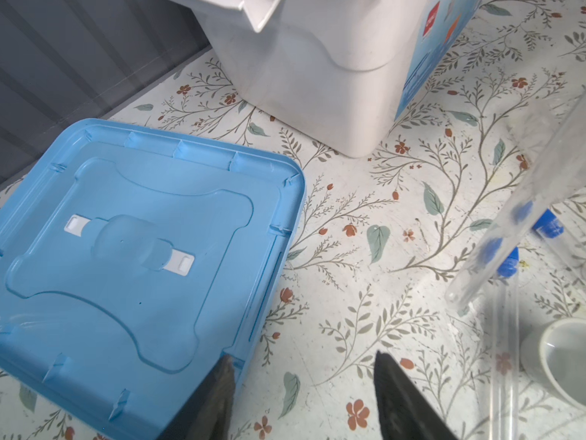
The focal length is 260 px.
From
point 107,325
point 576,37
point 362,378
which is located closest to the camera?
point 362,378

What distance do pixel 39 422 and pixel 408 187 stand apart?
1.201 feet

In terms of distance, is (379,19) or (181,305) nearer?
(379,19)

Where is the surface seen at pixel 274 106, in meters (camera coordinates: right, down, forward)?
(-0.019, -0.112, 0.272)

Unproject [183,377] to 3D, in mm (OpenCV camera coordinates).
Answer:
(-85, 116, 205)

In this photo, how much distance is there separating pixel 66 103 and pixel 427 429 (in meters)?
0.50

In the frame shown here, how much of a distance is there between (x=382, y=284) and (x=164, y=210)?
22.5 cm

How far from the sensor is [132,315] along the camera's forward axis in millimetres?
234

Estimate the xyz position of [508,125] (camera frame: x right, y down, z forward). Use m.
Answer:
(0.206, -0.084, 0.237)

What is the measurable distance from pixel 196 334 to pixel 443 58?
1.205 ft

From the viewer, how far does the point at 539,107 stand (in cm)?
23.6

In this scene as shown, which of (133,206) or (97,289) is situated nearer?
(97,289)

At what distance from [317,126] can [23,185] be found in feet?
1.15

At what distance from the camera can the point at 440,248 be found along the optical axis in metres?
0.21

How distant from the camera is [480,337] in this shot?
178 mm

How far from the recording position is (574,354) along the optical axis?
0.508 ft

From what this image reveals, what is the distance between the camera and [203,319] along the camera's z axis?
0.719 ft

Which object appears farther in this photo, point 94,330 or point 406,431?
point 94,330

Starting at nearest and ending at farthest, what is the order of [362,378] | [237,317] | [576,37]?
[362,378] < [237,317] < [576,37]

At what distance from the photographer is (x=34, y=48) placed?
317 mm

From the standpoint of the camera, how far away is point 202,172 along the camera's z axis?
0.28 metres

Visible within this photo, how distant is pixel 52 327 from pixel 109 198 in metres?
0.13

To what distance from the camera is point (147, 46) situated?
1.237 feet
